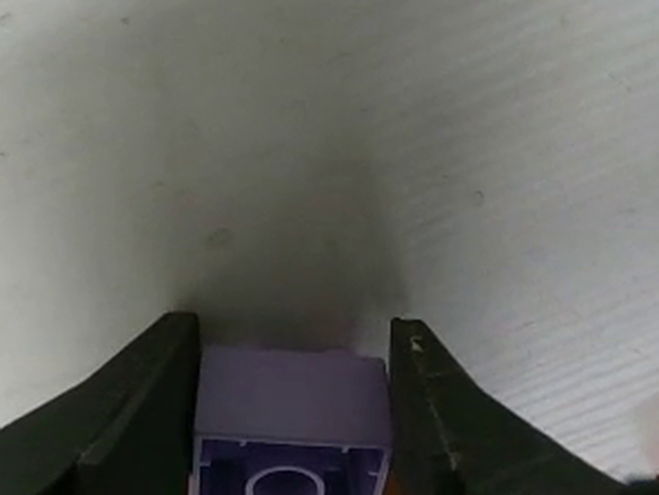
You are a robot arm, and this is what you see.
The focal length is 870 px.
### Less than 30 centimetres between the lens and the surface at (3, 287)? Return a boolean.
true

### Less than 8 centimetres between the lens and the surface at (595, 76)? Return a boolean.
false

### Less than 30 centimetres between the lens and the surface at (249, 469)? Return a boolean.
true

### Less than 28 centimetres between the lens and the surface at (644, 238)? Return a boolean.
true

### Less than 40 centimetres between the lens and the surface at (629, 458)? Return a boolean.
true

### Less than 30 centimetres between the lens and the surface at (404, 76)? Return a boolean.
true

